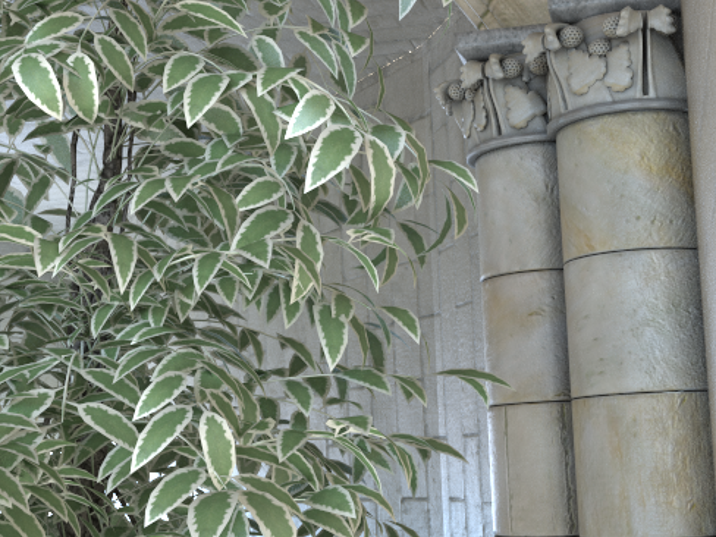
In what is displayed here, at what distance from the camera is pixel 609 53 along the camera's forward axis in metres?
2.13

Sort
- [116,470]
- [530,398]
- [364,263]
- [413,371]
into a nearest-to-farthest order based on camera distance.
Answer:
[116,470] → [364,263] → [530,398] → [413,371]

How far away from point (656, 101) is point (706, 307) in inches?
15.5

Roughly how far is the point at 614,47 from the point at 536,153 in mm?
263

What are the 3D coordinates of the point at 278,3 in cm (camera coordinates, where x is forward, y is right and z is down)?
(118, -7, -24)

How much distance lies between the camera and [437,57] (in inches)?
283

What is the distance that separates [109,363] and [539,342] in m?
1.36

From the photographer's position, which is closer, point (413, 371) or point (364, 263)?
point (364, 263)

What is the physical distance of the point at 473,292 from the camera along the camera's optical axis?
6.63 meters

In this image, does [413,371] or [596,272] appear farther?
[413,371]

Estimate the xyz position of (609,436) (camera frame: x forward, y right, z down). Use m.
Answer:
(2.08, 0.41, 0.27)

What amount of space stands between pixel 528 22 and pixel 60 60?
4.97ft

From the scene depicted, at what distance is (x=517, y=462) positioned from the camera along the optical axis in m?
2.26

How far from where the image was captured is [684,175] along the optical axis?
6.96ft

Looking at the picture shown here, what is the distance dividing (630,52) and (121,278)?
138 cm

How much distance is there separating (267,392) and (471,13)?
6796mm

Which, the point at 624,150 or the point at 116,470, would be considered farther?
the point at 624,150

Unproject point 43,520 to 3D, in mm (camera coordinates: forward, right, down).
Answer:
(1197, -288, 230)

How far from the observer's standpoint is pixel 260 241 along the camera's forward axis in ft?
2.93

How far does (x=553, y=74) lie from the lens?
2.20 metres

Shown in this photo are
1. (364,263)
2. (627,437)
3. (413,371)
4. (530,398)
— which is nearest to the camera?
(364,263)

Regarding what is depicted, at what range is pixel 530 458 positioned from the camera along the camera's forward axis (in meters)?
2.25

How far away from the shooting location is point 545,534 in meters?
2.22
